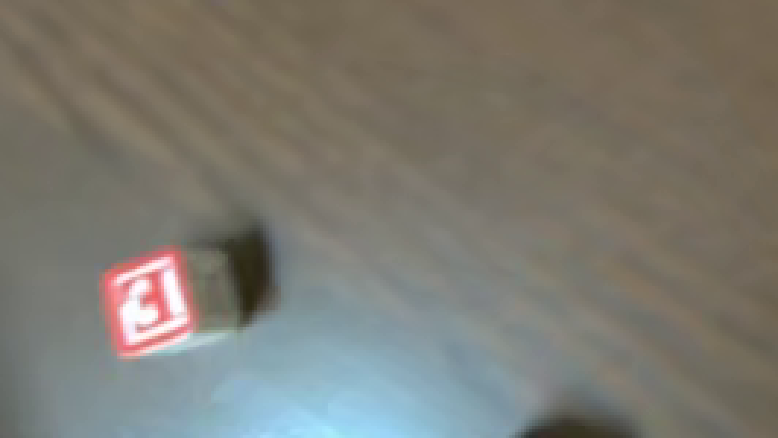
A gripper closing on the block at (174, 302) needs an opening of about 4 cm.
